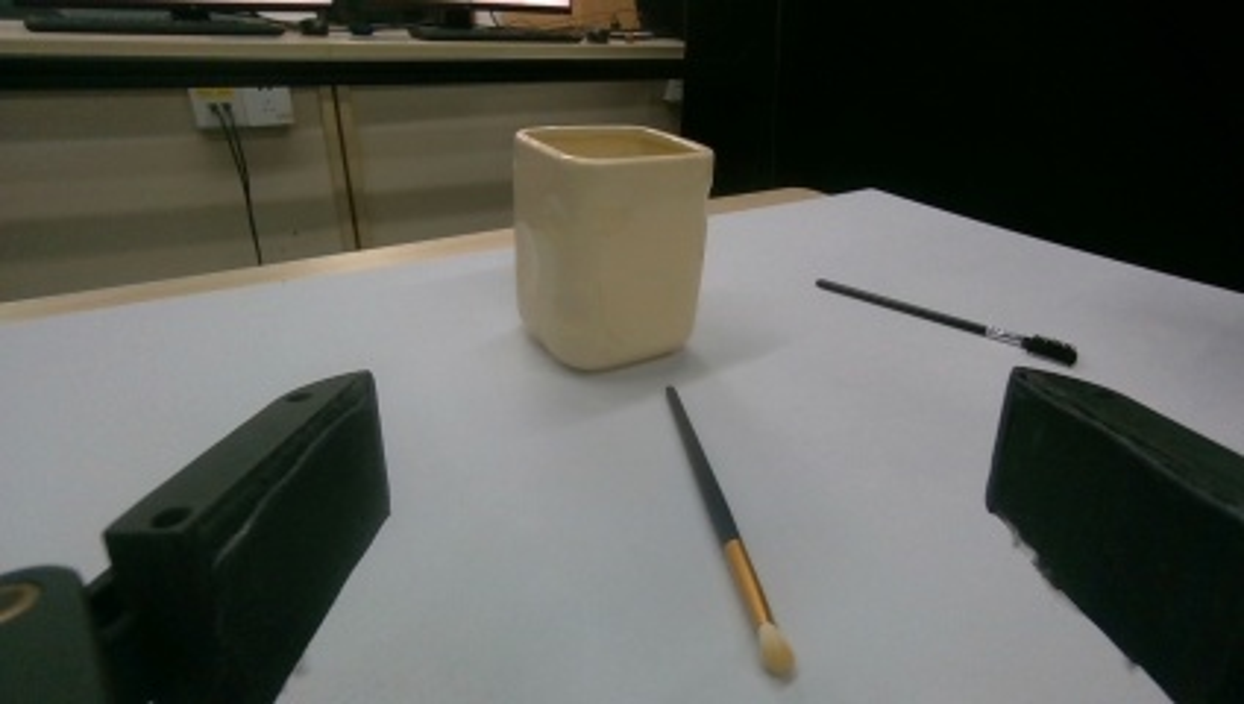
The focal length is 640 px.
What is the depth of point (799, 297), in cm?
43.5
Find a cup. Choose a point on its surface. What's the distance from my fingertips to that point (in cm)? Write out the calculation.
Where the fingertips would meet: pixel (677, 394), depth ≈ 11.4 cm
Cup: pixel (611, 180), depth ≈ 27.8 cm
Forward = object depth - fingertip depth = 27.8 - 11.4 = 16.4 cm
Right of the fingertips ≈ -1.5 cm
Down from the fingertips ≈ -8.2 cm
Straight-line distance = sqrt(forward^2 + right^2 + down^2) = sqrt(16.4^2 + (-1.5)^2 + (-8.2)^2) = 18.4 cm
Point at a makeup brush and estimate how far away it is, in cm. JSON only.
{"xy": [776, 649], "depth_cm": 18.7}
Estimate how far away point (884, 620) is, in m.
0.207
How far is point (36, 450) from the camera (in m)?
0.260
